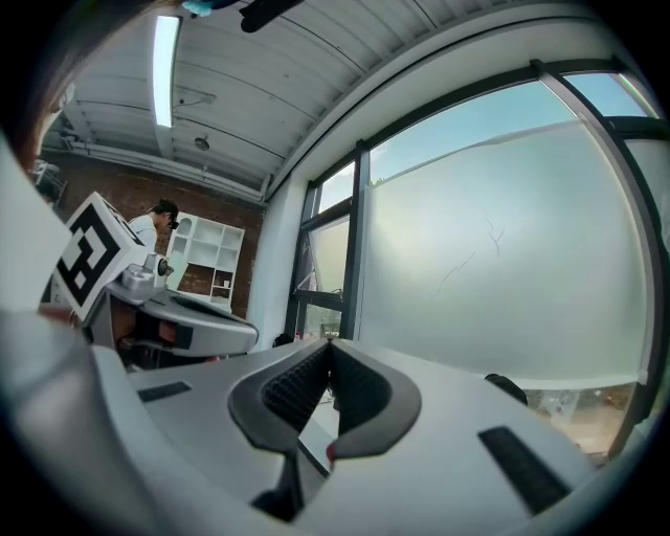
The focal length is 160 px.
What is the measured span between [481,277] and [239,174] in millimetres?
3137

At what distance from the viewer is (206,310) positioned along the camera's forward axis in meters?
0.143

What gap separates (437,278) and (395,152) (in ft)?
3.394

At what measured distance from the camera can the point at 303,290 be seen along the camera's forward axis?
155.8 cm

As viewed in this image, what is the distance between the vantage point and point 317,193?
77.47 inches

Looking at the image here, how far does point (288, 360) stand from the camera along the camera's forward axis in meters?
0.072

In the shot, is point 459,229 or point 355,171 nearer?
point 459,229

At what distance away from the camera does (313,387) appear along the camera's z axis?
8.6cm

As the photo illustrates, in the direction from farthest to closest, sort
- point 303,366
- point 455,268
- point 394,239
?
point 394,239, point 455,268, point 303,366

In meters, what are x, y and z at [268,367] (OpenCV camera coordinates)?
(-0.029, 0.046, 0.059)

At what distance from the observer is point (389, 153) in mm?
1107

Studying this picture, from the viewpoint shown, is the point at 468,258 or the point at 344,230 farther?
the point at 344,230

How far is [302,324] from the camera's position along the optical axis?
169.8 cm

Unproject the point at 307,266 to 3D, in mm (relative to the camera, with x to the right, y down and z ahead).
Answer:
(-308, 27, 1805)

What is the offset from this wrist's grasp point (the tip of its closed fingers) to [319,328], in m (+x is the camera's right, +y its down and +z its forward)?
(-0.127, 0.559, 1.333)

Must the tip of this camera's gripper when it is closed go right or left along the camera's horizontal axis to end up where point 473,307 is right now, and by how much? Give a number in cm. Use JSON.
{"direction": "right", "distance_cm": 62.6}

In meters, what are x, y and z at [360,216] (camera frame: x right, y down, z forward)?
(0.198, -0.356, 1.135)

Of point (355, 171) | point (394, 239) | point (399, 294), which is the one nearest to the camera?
point (399, 294)

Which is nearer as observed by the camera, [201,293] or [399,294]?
[399,294]

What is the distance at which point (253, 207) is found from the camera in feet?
8.385

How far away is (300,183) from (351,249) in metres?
1.357

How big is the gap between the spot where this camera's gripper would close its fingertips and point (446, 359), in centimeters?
81.9

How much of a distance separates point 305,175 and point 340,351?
2.167 metres

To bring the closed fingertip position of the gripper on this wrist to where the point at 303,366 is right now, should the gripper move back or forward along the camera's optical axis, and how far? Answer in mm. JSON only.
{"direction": "back", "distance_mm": 30}

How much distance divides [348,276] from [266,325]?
108.7 centimetres

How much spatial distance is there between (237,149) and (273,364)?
261.3 cm

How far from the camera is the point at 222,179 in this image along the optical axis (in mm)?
1790
